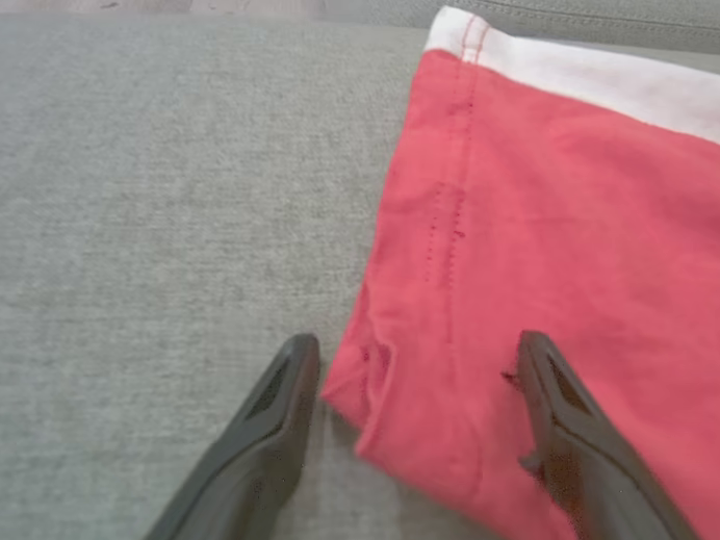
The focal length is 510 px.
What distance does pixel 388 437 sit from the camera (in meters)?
0.082

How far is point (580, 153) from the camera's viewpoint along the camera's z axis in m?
0.140

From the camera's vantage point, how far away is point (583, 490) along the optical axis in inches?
2.75

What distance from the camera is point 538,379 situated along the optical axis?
0.284 feet

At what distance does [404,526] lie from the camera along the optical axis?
7.9 centimetres

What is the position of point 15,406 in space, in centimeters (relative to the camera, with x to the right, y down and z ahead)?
(-5.9, 2.3, 9.1)

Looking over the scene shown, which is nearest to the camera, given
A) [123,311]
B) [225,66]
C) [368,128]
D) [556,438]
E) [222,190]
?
[556,438]

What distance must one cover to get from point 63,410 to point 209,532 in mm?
42

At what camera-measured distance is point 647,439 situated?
8.4cm

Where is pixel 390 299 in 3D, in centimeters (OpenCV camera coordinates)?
(0.7, 0.6, 10.3)

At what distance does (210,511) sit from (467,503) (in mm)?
38

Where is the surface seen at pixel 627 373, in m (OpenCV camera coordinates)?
(0.053, 0.020, 0.095)

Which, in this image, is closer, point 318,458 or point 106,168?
point 318,458

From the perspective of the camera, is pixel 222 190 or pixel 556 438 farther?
pixel 222 190

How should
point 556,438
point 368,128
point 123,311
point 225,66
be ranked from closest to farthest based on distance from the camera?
point 556,438 → point 123,311 → point 368,128 → point 225,66

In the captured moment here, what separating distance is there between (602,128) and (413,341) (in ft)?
0.305

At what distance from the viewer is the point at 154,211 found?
126 millimetres

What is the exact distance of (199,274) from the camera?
11.3 centimetres

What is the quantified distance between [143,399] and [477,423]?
0.194 feet

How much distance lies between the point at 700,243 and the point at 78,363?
14.0 centimetres

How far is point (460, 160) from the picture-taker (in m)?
0.132

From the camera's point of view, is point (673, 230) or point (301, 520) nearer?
point (301, 520)
